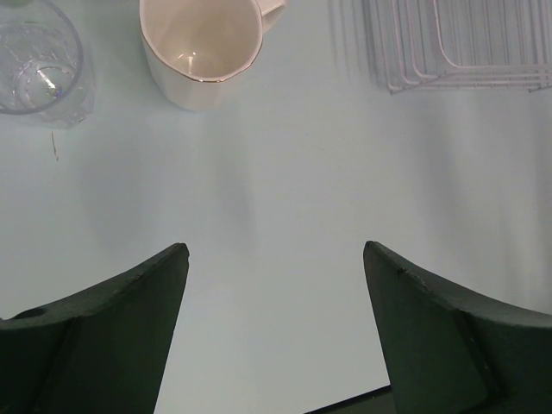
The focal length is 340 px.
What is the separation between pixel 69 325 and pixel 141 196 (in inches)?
10.81

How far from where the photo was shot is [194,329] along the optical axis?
13.34 inches

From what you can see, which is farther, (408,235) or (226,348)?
(408,235)

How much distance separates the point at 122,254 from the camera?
1.043 feet

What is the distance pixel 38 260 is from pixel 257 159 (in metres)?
0.223

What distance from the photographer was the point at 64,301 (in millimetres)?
83

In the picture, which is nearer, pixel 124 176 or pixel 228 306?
pixel 124 176

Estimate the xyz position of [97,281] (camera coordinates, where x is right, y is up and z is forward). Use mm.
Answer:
(-169, -67, 311)

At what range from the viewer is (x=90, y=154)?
309 millimetres

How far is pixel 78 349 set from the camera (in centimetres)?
6.8

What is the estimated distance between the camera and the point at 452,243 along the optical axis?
43.5cm

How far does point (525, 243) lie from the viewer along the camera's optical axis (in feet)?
1.559

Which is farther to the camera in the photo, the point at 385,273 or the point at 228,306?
the point at 228,306

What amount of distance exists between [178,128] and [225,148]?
0.165 ft

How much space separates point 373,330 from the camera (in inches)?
15.80

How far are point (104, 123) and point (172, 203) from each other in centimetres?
9.7

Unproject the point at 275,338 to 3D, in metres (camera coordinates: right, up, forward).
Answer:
(-0.004, -0.140, 0.365)
